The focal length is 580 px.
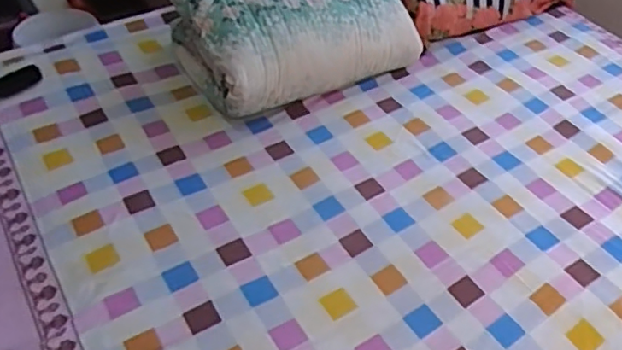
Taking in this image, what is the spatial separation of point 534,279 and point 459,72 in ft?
2.085

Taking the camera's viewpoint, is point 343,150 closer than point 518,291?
No

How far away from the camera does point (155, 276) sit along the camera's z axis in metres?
1.093

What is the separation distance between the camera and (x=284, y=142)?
131.1 centimetres

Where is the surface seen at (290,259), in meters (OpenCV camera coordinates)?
(-0.035, 0.157, 1.108)

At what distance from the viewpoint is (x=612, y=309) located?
0.990m

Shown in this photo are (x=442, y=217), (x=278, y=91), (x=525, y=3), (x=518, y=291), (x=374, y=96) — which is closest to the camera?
(x=518, y=291)

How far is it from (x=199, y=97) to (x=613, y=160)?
0.988 m

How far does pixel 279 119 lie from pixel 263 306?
483 millimetres

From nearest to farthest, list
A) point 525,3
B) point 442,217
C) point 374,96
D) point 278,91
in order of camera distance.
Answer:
point 442,217 → point 278,91 → point 374,96 → point 525,3

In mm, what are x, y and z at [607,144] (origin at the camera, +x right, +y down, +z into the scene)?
(696, -70, 1271)

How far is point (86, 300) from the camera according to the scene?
1072mm

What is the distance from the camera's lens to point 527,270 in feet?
3.487

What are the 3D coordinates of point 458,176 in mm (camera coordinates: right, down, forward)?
(325, 3, 1237)

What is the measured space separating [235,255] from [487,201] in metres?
0.521

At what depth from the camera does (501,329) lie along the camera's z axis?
39.31 inches

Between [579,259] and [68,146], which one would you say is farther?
[68,146]

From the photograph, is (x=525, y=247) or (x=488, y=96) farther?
(x=488, y=96)

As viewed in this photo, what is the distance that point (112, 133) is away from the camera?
1.336 meters

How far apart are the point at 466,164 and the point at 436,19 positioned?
17.57 inches

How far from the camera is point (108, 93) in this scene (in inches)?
54.99

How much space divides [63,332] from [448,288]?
66.1cm

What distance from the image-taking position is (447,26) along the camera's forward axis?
1.508 m
